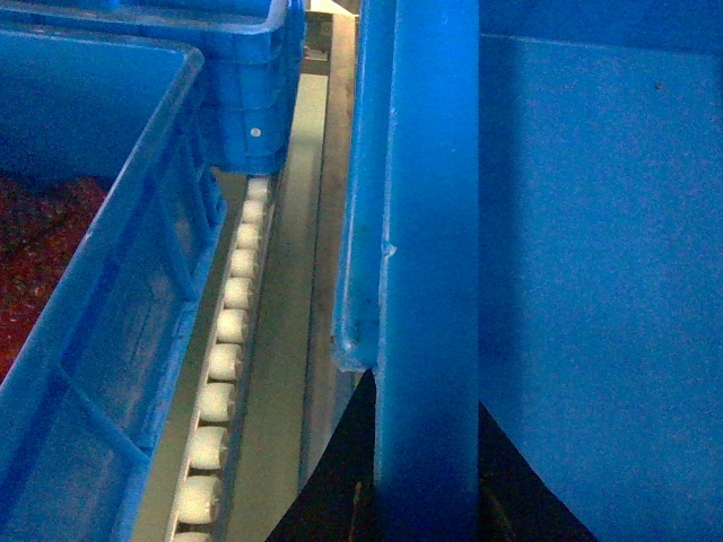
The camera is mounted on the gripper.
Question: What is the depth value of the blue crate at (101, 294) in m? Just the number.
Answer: 0.223

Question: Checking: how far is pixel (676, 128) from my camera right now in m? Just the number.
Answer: 0.273

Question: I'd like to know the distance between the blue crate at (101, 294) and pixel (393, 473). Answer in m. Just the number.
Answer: 0.209

